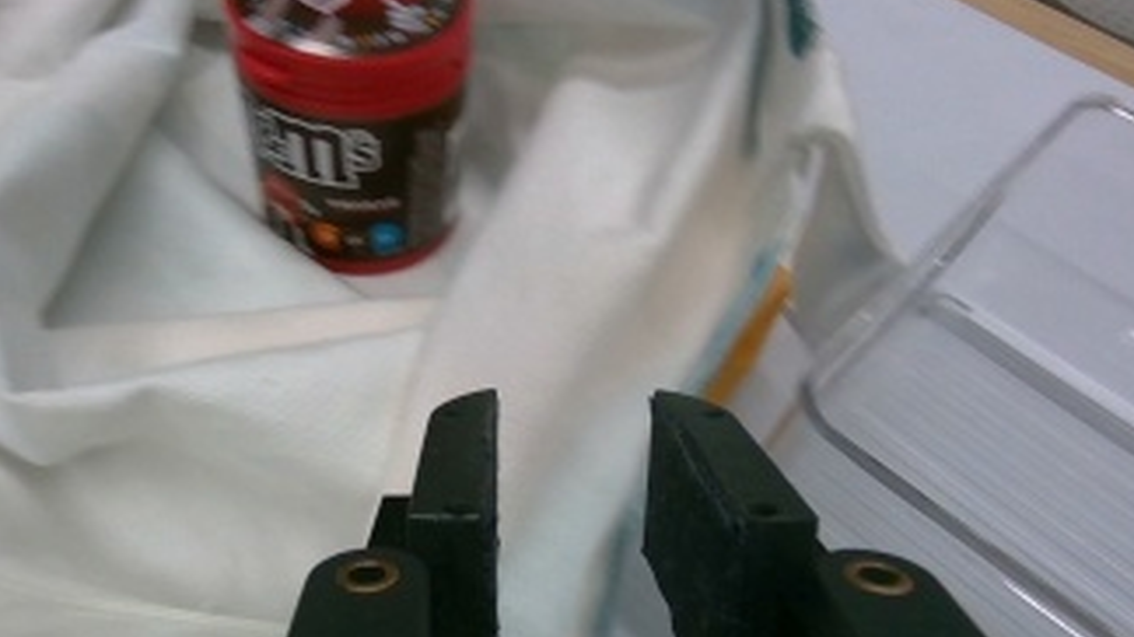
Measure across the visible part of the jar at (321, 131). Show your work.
True size ≈ 5.4 cm
Edges: (250, 131), (453, 131)
Size in the image = 453 − 250 = 203 px
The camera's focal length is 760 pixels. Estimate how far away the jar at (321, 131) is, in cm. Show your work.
Distance = focal length × true size / size in the image = 760 × 5.4 / 203 = 20.2 cm
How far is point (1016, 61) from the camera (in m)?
0.357
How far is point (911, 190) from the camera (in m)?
0.294
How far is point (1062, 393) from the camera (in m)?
0.243
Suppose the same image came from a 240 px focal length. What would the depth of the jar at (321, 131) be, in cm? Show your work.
Distance = focal length × true size / size in the image = 240 × 5.4 / 203 = 6.4 cm
